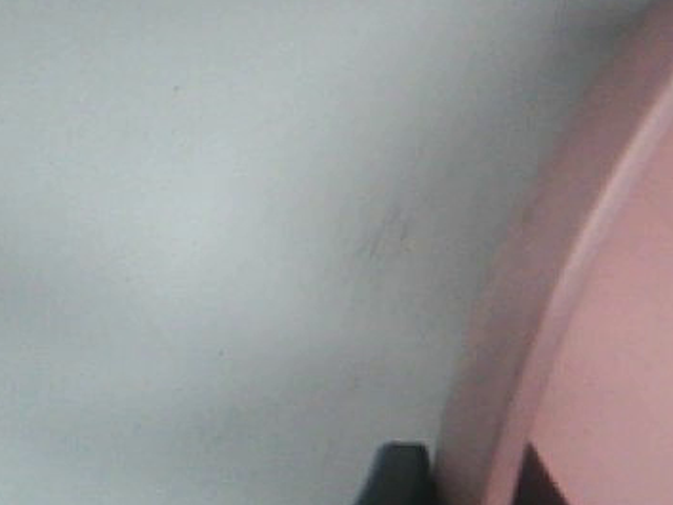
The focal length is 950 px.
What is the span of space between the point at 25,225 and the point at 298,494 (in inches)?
3.35

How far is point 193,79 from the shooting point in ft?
0.632

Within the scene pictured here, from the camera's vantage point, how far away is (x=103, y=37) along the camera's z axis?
0.185m

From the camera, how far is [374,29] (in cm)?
20.5

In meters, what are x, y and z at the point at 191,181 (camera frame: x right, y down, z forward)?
(-0.029, -0.014, 0.197)

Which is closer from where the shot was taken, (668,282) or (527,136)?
(668,282)

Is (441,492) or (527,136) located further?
(527,136)

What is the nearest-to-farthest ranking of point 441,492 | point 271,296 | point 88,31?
point 441,492 → point 88,31 → point 271,296

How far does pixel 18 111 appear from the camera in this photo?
18.2 cm

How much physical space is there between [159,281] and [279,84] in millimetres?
47

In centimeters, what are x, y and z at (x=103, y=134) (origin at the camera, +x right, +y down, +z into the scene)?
(-4.4, -2.2, 18.9)

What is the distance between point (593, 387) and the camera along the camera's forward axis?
113mm

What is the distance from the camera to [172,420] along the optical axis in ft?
0.674

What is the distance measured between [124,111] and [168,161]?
1.2 centimetres

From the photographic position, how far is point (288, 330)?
21.2 centimetres

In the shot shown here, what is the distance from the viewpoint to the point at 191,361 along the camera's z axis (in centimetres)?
20.4

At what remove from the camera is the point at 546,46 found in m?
0.222

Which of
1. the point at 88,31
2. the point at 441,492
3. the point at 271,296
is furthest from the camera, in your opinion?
the point at 271,296

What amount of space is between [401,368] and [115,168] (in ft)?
0.262

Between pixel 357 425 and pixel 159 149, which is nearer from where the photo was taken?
pixel 159 149

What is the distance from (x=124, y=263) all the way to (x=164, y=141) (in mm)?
25

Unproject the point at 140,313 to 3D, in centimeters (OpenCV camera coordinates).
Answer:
(-3.9, 1.2, 19.8)
